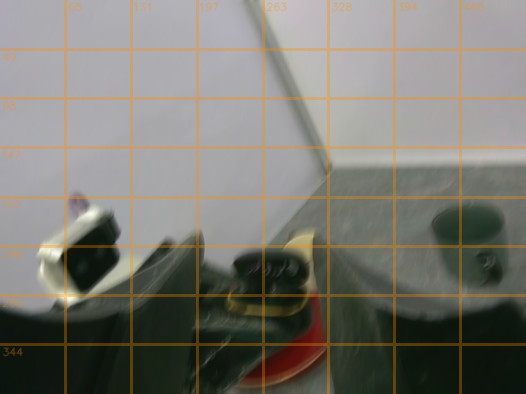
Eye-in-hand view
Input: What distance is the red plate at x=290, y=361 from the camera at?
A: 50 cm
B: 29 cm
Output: A: 50 cm
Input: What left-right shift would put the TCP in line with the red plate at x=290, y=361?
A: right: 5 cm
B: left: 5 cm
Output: A: right: 5 cm
